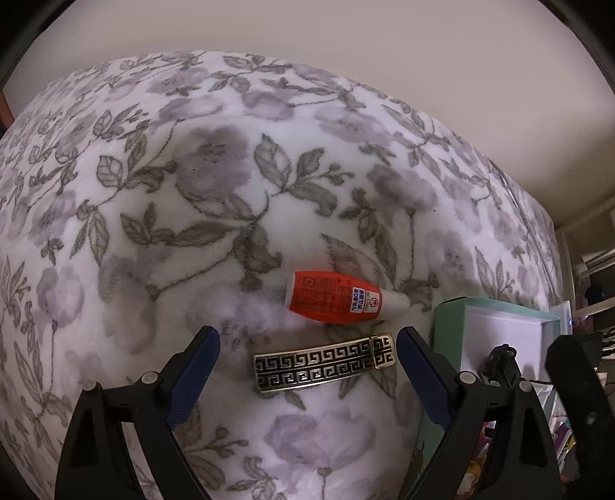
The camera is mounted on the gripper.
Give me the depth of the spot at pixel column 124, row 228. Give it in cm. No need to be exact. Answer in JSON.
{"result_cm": 12}

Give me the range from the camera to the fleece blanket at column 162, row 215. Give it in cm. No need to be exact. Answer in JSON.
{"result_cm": 13}

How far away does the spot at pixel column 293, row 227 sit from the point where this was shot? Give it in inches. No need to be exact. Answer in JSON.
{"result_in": 6}

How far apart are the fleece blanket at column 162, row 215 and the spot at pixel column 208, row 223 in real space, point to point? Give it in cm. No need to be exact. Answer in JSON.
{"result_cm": 3}

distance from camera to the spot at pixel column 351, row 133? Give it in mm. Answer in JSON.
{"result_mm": 186}

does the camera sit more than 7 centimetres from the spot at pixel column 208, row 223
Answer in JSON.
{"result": true}

